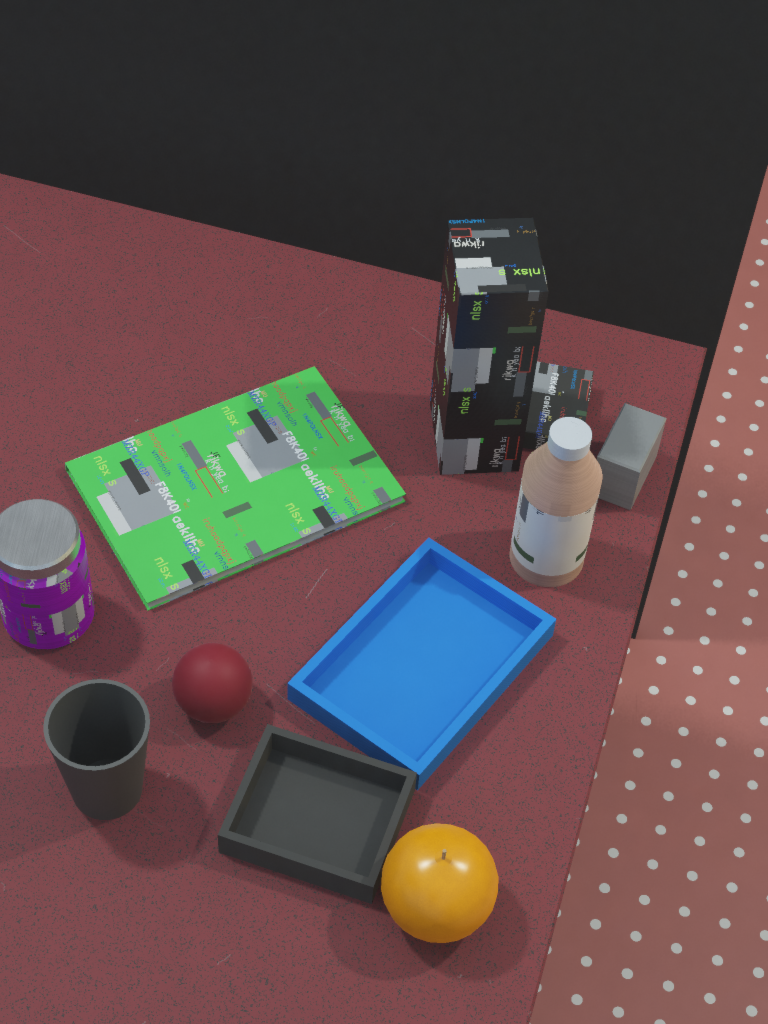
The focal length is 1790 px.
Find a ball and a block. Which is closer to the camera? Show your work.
Ball: at (212, 682), depth ≈ 123.6 cm
Block: at (629, 454), depth ≈ 138.1 cm
Compare the depths: 123.6 < 138.1
Closer: ball
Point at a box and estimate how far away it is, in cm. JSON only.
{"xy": [556, 400], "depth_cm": 145.0}
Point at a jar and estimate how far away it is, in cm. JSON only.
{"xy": [43, 575], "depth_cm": 123.6}
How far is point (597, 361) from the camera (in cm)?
150.7
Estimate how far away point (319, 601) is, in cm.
134.5
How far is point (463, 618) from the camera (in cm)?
133.8
